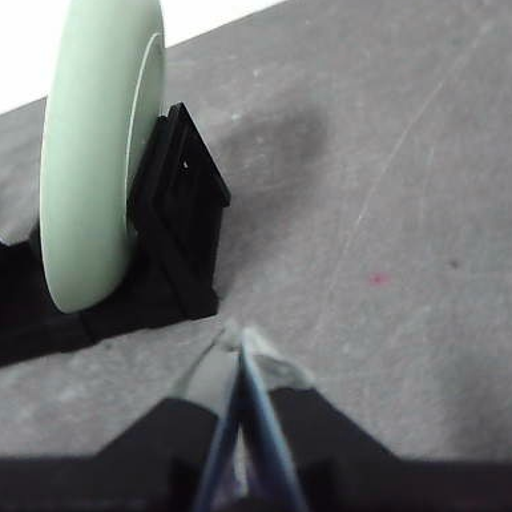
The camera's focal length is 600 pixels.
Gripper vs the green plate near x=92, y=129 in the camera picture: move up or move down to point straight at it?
up
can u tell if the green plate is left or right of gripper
left
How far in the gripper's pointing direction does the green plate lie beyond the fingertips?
13.3cm
